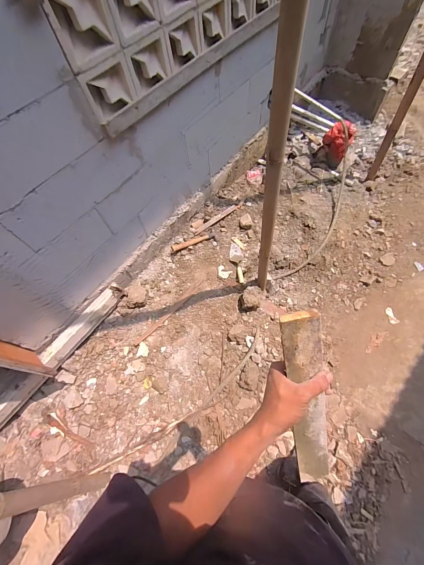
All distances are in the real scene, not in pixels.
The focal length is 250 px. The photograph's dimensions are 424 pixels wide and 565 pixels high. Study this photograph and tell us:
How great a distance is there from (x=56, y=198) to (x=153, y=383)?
3.149ft

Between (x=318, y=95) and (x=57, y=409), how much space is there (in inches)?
117.43

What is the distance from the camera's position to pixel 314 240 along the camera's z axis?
1653 millimetres

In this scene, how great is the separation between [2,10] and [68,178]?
41.8 centimetres

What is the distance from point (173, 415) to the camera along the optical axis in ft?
4.134

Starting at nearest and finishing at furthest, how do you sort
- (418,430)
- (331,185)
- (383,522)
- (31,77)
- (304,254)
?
(31,77), (383,522), (418,430), (304,254), (331,185)

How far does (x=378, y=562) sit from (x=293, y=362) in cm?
120.8

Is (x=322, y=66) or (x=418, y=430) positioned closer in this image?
(x=418, y=430)

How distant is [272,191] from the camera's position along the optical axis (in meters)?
0.945

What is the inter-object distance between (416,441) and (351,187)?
62.23 inches

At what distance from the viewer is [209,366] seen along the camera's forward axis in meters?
1.337

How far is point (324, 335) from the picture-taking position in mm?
1433

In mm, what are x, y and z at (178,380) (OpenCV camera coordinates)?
(-175, 516, 1327)

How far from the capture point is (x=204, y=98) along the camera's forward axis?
48.54 inches

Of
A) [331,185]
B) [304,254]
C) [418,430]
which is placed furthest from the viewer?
[331,185]

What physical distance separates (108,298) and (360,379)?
4.559ft

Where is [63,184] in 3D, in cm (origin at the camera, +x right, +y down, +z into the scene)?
(-53.8, -35.7, 91.8)

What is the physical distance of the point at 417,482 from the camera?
105.9cm

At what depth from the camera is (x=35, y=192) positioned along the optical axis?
85.9cm

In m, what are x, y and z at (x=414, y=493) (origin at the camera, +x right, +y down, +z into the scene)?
(0.833, 0.870, 1.042)

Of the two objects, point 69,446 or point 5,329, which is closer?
point 5,329

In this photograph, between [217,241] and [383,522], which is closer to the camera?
[383,522]

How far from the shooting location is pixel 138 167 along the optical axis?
1.142 m
